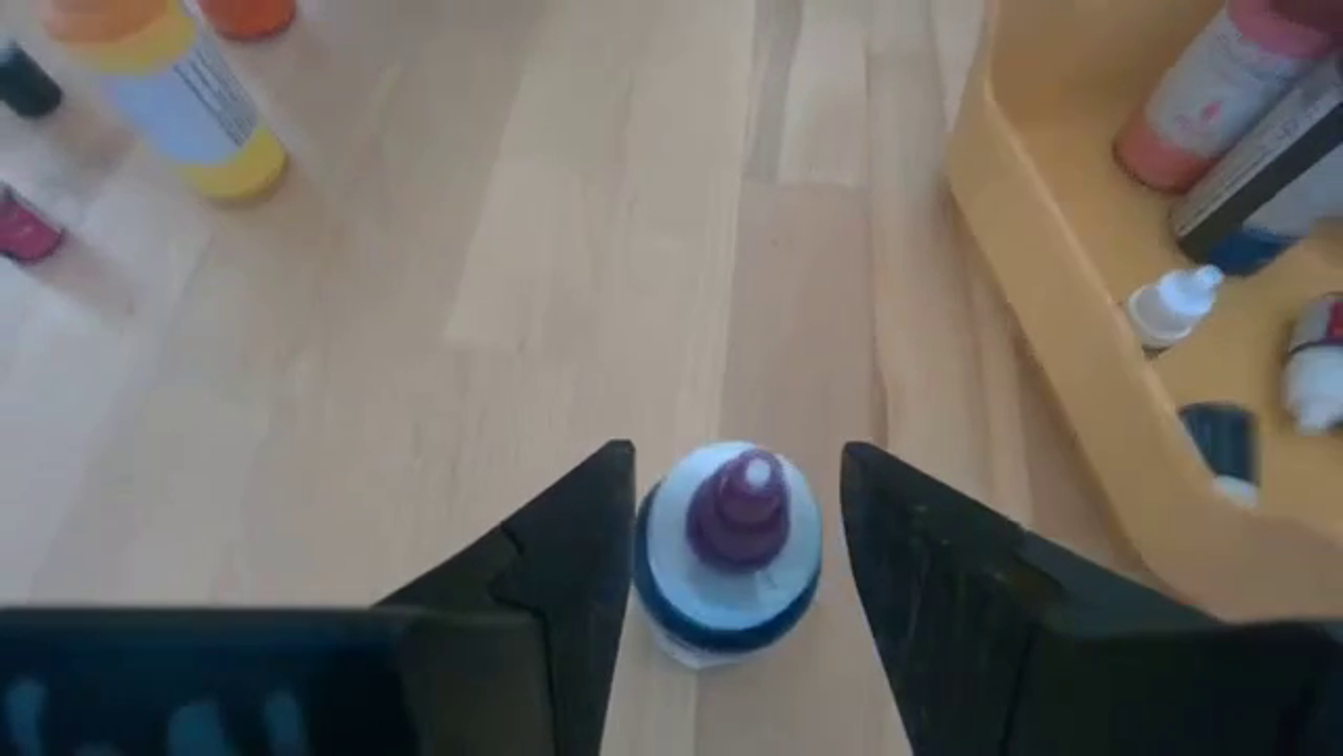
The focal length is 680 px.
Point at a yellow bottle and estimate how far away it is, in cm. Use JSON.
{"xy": [181, 95], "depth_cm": 20.0}
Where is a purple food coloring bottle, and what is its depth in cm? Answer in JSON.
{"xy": [727, 551], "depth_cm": 11.2}
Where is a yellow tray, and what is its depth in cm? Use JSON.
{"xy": [1050, 232], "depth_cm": 18.0}
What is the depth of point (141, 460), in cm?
19.6
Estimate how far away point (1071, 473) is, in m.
0.195
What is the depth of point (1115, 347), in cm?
16.6
